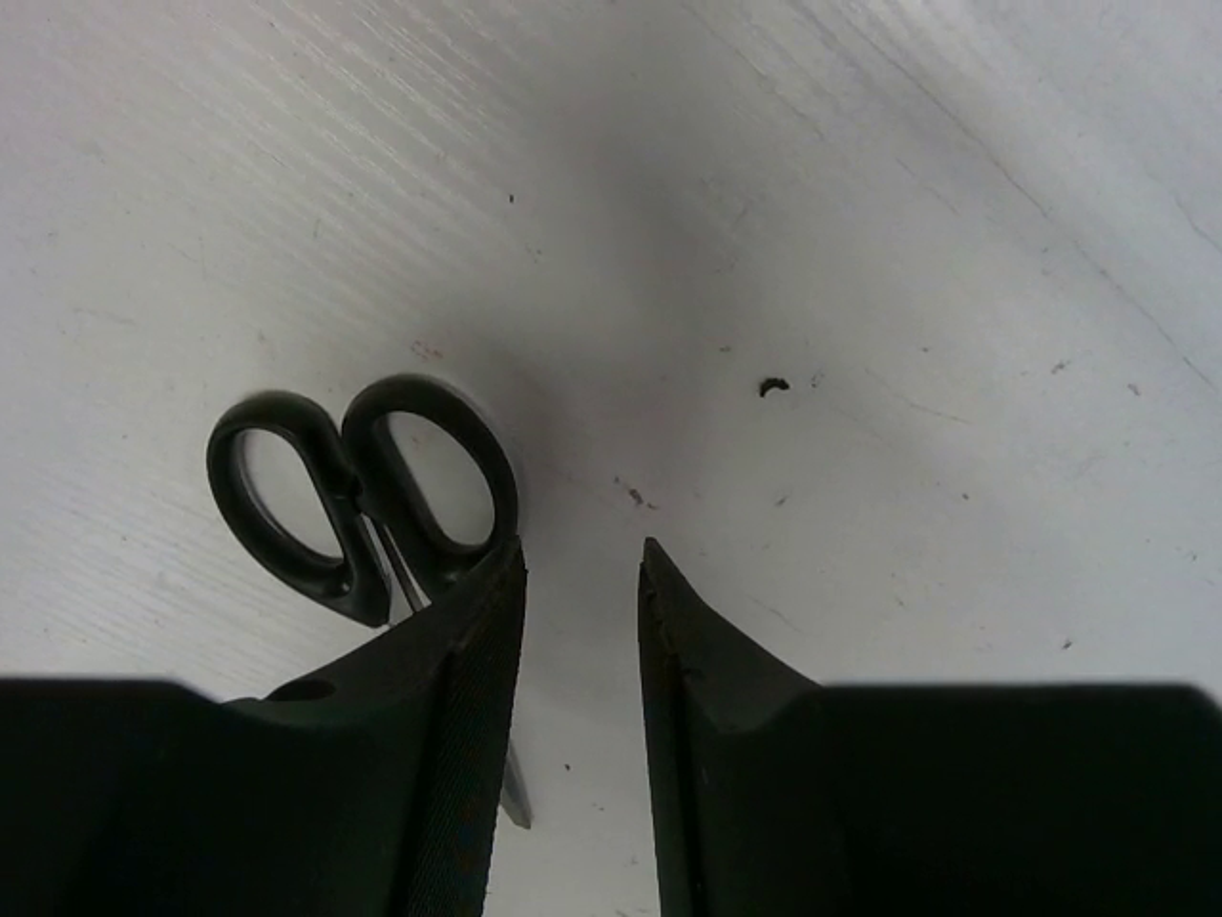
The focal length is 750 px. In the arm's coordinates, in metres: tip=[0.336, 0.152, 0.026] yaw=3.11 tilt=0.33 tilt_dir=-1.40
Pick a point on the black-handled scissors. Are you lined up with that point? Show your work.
Black-handled scissors: at (363, 478)
Where the gripper would land: (587, 508)
Offset right in the image ≈ -0.045 m
Offset up in the image ≈ 0.010 m
Image right, in the arm's axes = (cos(yaw), sin(yaw)) = (cos(3.11), sin(3.11)) = (-1.000, 0.032)
Image up, in the arm's axes = (-sin(yaw), cos(yaw)) = (-0.032, -1.000)
Move = offset right × image right + offset up × image up = -0.045 × (-1.000, 0.032) + 0.010 × (-0.032, -1.000) = (0.045, -0.011) m
Target = tip + move = (0.336, 0.152) + (0.045, -0.011) = (0.381, 0.141) m
Distance to move = √(0.045² + (-0.011)²) = 0.046 m
Lined up (within 0.02 m)? 0.046 ≥ 0.02, so no
